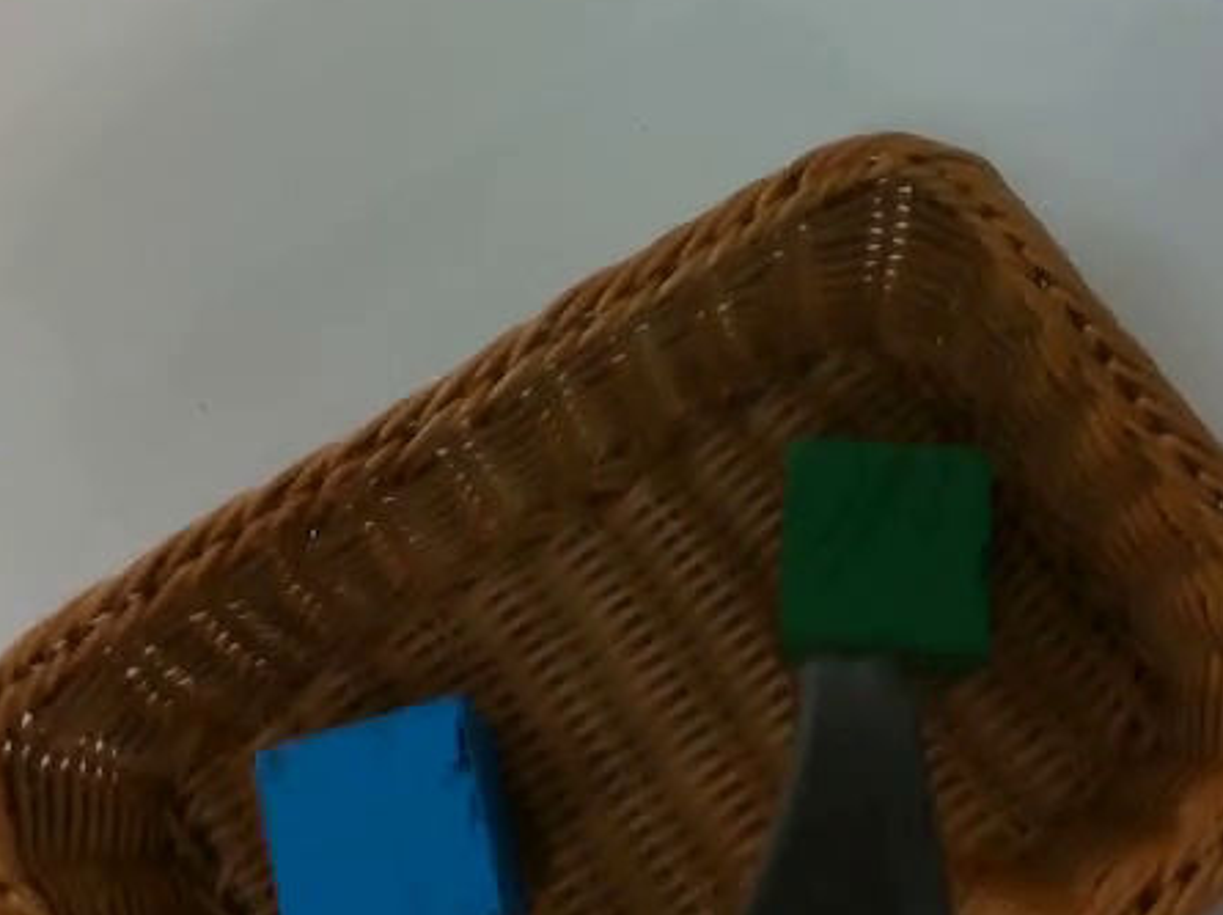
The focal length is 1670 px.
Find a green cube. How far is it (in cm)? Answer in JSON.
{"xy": [886, 550], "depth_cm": 39.6}
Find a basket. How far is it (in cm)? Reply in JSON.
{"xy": [622, 380], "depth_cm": 43.7}
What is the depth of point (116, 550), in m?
0.473
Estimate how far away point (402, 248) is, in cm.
50.3
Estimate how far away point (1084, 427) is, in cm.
42.1
